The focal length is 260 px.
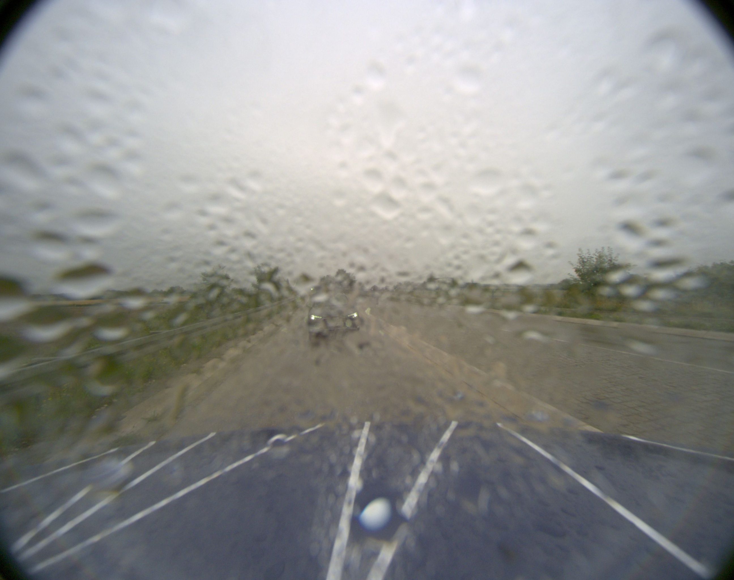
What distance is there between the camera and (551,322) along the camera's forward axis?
11.4 m

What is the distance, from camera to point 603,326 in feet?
31.5

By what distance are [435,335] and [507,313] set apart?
27.9 feet

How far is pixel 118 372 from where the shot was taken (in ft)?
11.9

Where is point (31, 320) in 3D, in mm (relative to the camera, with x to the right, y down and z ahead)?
(-95290, 7882, 72871)

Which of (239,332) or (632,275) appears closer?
(239,332)

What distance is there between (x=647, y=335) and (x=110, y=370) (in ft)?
44.2

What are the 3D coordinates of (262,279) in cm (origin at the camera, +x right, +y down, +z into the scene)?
(-1411, -184, 3424)

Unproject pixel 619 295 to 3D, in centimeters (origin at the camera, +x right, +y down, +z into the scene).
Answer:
(1459, 14, 1497)

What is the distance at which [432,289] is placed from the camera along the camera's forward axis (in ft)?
93.8

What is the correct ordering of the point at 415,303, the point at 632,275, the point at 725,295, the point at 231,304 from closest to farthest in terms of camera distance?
the point at 725,295 → the point at 632,275 → the point at 231,304 → the point at 415,303

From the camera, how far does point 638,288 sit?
1482 centimetres

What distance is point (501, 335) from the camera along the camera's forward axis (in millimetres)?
7694

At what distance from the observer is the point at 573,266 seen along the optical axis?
16748mm

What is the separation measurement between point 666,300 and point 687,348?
30.5ft

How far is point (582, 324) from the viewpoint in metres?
10.3

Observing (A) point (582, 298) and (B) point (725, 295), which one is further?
(A) point (582, 298)

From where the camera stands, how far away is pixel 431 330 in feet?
28.7

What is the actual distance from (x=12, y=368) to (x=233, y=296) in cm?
1441

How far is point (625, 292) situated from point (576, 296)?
272 cm

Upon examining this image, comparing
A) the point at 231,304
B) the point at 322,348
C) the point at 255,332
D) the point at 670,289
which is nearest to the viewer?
the point at 322,348

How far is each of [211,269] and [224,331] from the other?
14643 mm
